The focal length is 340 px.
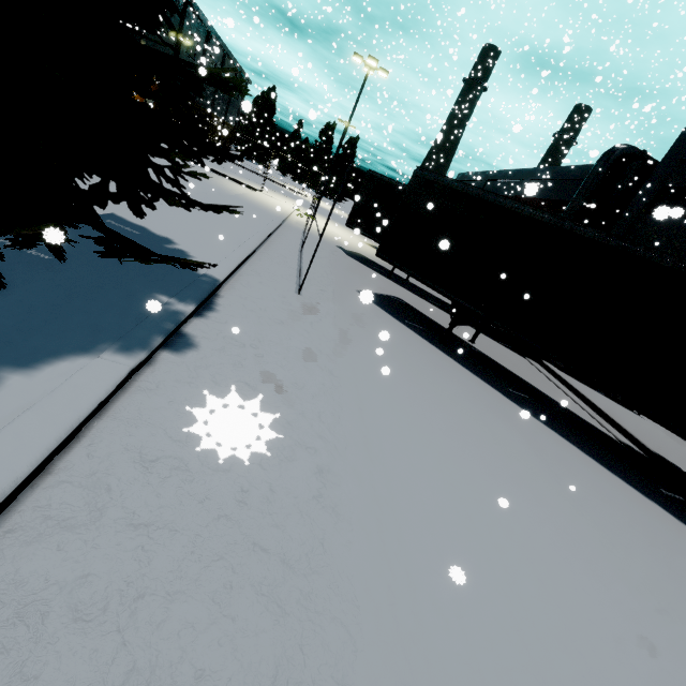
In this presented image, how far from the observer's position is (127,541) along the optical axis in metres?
2.30

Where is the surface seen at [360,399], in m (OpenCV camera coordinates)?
(0.28, 0.90, 5.48)

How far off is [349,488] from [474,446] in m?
2.90

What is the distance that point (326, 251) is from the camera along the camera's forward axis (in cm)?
1566

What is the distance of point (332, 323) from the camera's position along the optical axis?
7879 millimetres

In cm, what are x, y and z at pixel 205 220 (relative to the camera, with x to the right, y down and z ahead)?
(-418, -373, 1041)

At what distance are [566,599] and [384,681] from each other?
2.50m

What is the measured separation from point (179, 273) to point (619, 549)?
8.10 metres

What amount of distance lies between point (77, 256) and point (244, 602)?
5310 mm

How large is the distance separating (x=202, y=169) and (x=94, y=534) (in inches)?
996

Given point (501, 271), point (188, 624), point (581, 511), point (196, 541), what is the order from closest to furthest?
1. point (188, 624)
2. point (196, 541)
3. point (581, 511)
4. point (501, 271)

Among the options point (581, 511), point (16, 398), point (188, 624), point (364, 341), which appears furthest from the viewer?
point (364, 341)

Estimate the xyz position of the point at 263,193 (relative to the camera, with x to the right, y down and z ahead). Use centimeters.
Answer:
(-567, -1061, 2434)

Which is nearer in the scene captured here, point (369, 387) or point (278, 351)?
point (278, 351)

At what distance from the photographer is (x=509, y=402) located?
834 centimetres

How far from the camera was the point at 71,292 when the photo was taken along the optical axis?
4.27 m

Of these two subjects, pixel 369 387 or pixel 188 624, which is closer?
pixel 188 624

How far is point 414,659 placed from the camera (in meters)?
2.52

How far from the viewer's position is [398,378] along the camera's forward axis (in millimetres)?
6789

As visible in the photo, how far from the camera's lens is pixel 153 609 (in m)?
2.06

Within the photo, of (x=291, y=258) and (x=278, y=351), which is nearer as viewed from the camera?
(x=278, y=351)

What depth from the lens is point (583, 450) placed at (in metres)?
7.62

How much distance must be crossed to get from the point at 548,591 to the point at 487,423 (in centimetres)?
331
